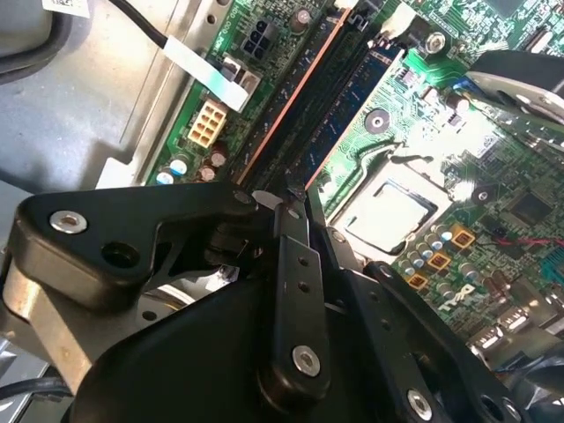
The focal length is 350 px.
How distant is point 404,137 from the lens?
16.8 cm

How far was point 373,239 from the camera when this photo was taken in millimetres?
193

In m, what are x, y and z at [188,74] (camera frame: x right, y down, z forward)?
(-0.043, -0.063, 0.161)

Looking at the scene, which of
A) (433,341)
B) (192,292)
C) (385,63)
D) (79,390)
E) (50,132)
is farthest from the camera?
(192,292)

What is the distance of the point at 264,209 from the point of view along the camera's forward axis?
0.399 ft

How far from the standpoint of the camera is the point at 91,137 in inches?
7.12

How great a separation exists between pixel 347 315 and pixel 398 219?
0.365 feet

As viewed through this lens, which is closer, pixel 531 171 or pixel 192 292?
pixel 531 171

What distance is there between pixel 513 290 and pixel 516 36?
15.4 cm

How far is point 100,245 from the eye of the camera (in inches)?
2.70

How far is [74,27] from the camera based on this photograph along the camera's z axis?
155 millimetres

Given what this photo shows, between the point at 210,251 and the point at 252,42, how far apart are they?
83 mm

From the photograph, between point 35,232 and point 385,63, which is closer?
point 35,232

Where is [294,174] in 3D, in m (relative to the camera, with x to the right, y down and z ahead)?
(0.006, -0.017, 0.160)

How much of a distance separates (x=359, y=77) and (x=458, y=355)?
4.16 inches

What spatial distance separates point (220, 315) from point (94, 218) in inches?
1.33

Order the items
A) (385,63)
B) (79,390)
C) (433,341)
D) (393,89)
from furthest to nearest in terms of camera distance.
(393,89), (385,63), (433,341), (79,390)

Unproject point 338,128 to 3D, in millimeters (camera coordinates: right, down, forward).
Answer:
(24, -34, 144)

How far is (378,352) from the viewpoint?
0.072 m

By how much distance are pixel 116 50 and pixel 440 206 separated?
178 mm

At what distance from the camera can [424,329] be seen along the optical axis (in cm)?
9.6

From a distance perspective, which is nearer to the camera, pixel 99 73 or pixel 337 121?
pixel 337 121

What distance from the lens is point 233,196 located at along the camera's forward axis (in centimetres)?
11.2
